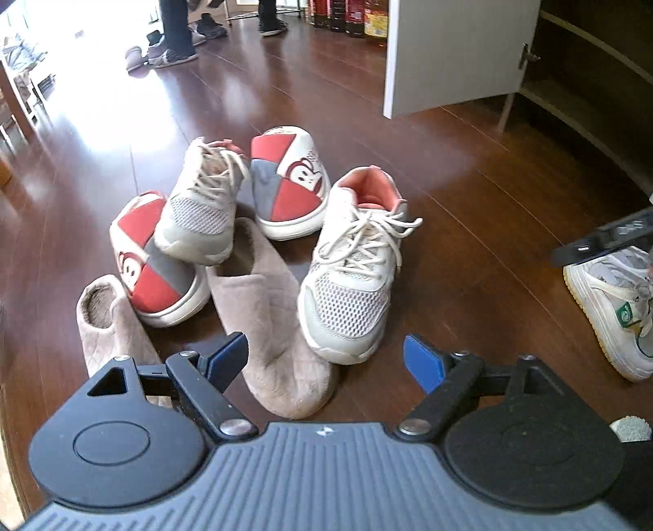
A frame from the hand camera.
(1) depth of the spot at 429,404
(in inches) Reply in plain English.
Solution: I'd say 3 inches.
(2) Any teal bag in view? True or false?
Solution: False.
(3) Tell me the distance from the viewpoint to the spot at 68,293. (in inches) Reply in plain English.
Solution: Estimated at 15 inches.
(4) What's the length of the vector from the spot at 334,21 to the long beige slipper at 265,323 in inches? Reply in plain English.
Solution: About 55 inches apart.
